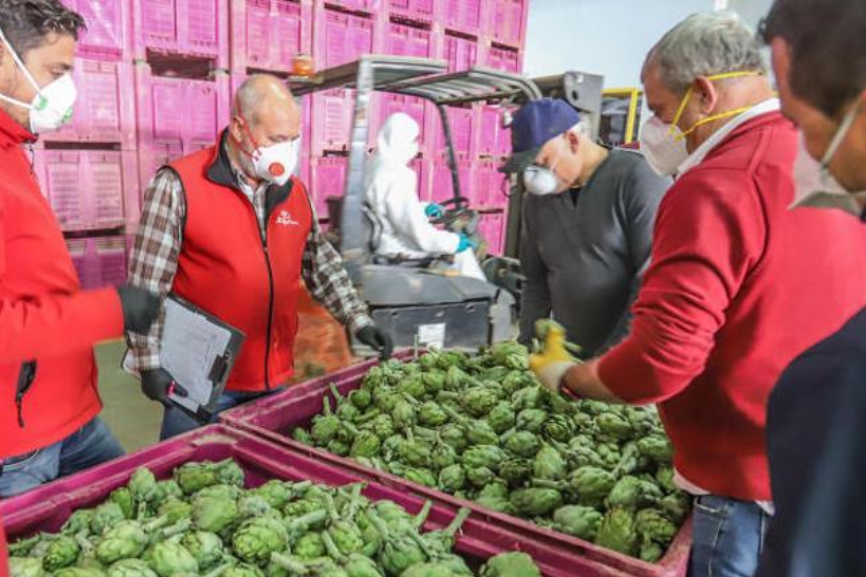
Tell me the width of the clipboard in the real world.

21cm.

